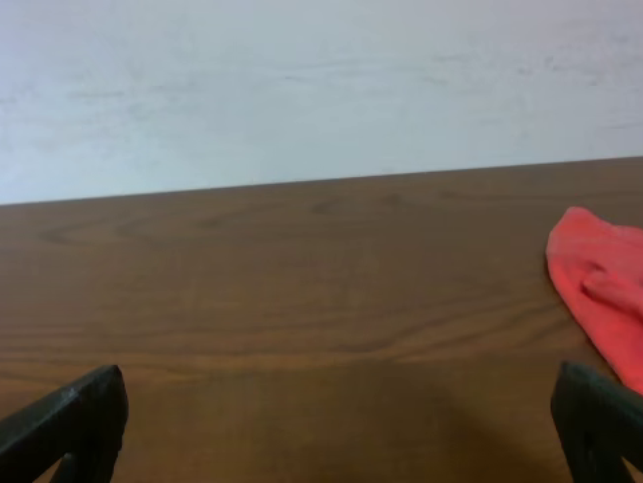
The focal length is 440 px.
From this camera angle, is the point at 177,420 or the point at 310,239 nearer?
the point at 177,420

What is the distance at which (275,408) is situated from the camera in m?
0.295

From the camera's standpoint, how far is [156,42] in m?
0.519

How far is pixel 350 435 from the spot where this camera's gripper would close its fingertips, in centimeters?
19.8

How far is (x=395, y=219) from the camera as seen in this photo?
0.504m

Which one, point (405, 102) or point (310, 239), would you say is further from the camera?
point (405, 102)

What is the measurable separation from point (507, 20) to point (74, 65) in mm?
527

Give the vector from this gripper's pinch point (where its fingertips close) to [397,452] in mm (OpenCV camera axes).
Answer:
(43, 93, 165)

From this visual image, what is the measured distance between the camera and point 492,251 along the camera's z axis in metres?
0.435

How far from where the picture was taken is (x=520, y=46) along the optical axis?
53.1 cm

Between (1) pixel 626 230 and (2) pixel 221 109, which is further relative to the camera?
(2) pixel 221 109

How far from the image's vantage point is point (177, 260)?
1.520 feet

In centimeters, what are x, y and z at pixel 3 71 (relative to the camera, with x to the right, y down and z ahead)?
(-38.6, -20.6, 53.5)

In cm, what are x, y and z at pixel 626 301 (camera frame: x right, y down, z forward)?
(22.9, 4.5, 31.7)

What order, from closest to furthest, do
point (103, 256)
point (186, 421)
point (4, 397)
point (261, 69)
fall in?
point (186, 421)
point (4, 397)
point (103, 256)
point (261, 69)

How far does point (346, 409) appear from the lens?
0.289 m

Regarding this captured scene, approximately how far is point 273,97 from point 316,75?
61 millimetres

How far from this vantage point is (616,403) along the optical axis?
2.87 inches

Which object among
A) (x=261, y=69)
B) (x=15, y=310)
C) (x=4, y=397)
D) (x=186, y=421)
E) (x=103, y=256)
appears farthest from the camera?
(x=261, y=69)

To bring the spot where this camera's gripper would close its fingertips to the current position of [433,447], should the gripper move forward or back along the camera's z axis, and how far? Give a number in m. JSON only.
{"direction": "forward", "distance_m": 0.165}

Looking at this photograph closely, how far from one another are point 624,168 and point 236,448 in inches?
24.06

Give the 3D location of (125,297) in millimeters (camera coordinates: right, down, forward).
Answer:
(-184, 52, 414)

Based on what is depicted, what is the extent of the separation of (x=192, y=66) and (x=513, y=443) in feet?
1.683

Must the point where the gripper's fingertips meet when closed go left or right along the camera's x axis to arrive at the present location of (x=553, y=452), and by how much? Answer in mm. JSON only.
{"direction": "right", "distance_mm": 134}

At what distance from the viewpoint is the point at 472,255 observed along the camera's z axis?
0.430m

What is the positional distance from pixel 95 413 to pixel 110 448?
11 mm
